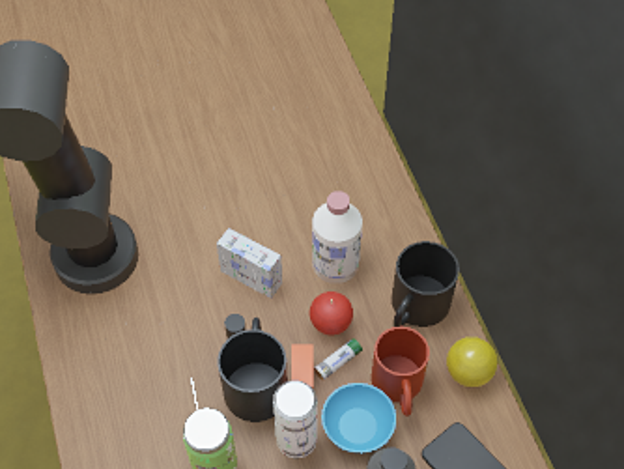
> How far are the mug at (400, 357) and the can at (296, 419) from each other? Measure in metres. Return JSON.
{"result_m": 0.24}
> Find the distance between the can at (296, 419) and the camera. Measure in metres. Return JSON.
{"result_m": 1.12}
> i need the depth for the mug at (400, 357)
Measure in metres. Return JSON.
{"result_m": 1.30}
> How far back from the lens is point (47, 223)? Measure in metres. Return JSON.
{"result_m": 1.22}
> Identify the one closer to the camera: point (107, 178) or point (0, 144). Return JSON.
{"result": "point (0, 144)"}
